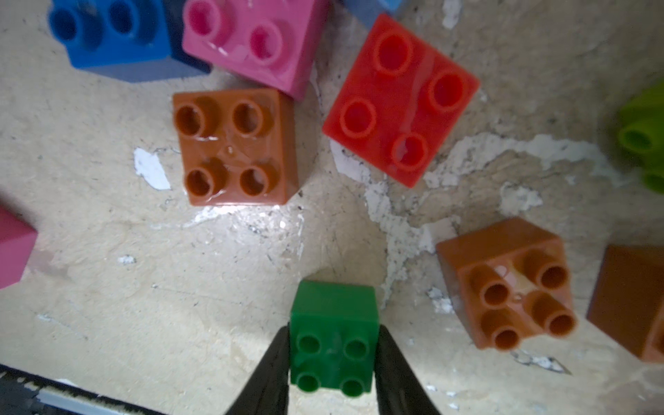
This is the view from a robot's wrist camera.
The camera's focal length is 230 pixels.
Q1. Picture-wise, does getting the green brick at <335, 324> to the pink brick at <259, 38> require moving it down or up?
A1. Up

Q2. Looking at the gripper camera image, is the green brick at <335, 324> wider than 6.6 centimeters? Answer yes or no.
A2. No

